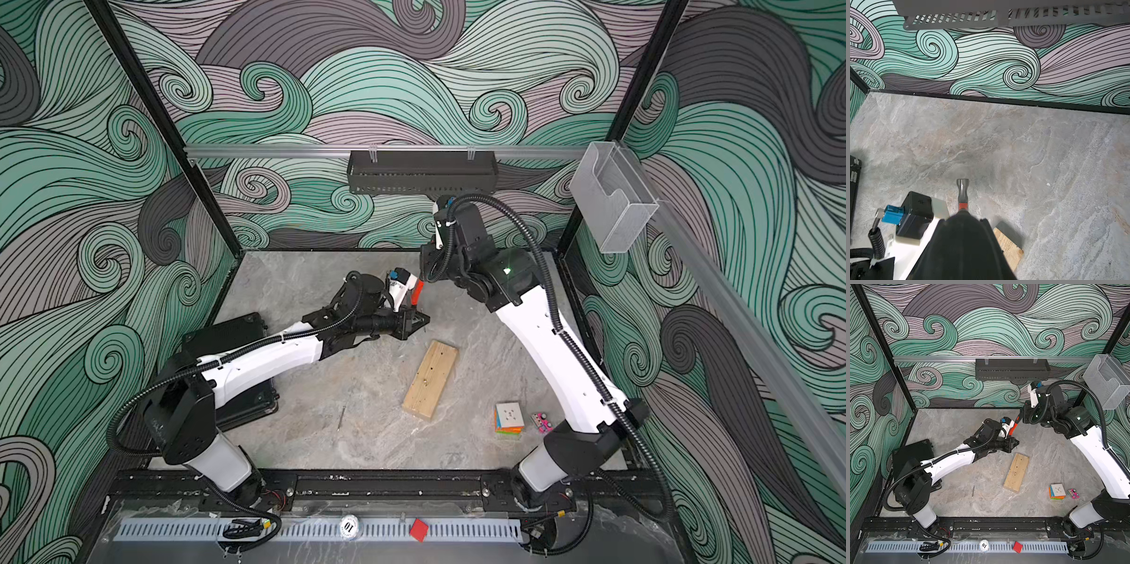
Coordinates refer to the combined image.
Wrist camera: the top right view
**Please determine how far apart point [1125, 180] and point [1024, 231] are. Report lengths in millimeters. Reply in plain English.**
The Euclidean distance from point [1125, 180] to point [1024, 231] measures 303 millimeters.

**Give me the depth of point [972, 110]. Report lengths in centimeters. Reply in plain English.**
Point [972, 110] appears at a camera distance of 60.9 centimeters.

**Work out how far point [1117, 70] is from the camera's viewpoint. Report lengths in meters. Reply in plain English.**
Point [1117, 70] lies at roughly 0.510 meters from the camera.

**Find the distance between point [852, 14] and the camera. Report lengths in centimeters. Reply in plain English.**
In camera coordinates, point [852, 14] has a depth of 41.6 centimeters.

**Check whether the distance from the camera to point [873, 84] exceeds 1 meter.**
No

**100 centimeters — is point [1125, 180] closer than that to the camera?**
Yes

